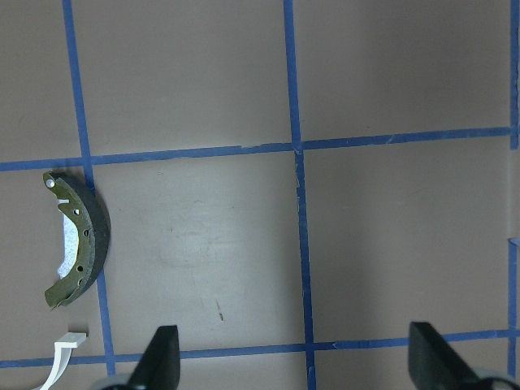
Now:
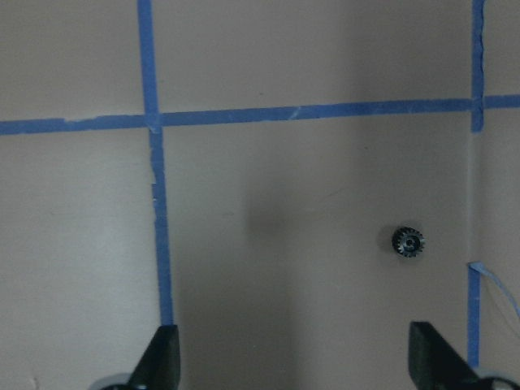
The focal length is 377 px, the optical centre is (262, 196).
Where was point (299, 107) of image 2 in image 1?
[393, 135]
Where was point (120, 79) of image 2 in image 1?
[277, 120]
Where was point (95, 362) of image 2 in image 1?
[256, 304]
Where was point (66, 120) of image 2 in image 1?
[242, 147]
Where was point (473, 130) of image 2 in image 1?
[511, 148]
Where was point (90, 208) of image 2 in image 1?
[256, 203]
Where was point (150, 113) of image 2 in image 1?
[296, 141]
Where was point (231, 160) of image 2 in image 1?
[347, 171]
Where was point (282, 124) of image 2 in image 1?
[381, 147]
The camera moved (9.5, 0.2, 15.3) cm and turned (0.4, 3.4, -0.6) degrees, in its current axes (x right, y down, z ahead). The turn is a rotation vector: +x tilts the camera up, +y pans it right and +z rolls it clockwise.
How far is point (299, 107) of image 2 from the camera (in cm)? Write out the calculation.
Same point in image 1: (393, 135)
Lens distortion: small
Without the rotation = (393, 135) rotated by (-0.4, -3.4, 0.6) degrees = (369, 140)
Shift in x = 369 − 299 = 70 px
Pixels from centre = 369 − 262 = 107 px
Depth = (focal length × move right − pixels from centre × move ahead) / shift = (377 × 9.5 − 107 × 15.3) / 70 = (3581.5 − 1637.1) / 70 = 1944.4 / 70 = 27.8 cm
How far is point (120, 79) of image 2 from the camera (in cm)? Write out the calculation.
Same point in image 1: (277, 120)
Lens distortion: small
Without the rotation = (277, 120) rotated by (-0.4, -3.4, 0.6) degrees = (255, 123)
Shift in x = 255 − 120 = 135 px
Pixels from centre = 255 − 262 = -7 px
Depth = (focal length × move right − pixels from centre × move ahead) / shift = (377 × 9.5 − (-7) × 15.3) / 135 = (3581.5 − (-107.1)) / 135 = 3688.6 / 135 = 27.3 cm
